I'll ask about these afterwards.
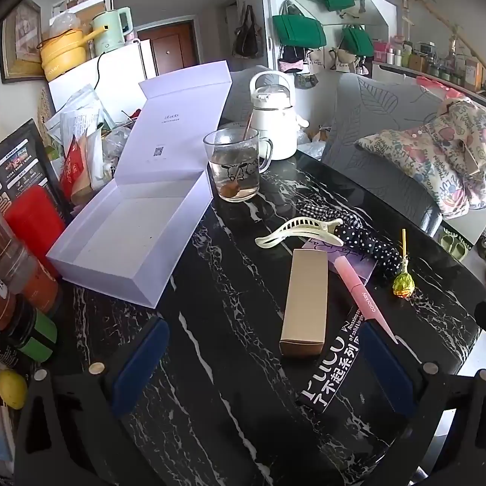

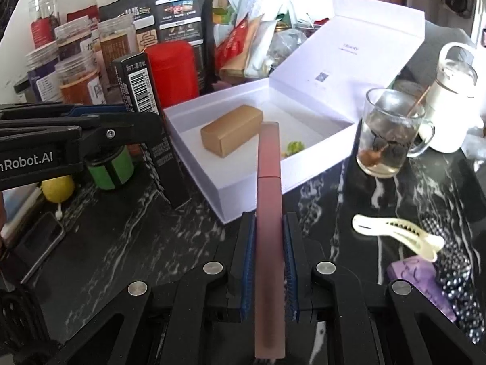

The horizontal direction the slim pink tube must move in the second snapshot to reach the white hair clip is right.
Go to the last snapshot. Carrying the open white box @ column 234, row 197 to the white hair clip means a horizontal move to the right in the frame.
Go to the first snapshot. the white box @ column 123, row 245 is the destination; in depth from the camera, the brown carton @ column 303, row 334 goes farther
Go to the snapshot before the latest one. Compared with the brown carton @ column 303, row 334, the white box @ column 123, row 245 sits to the left in the photo.
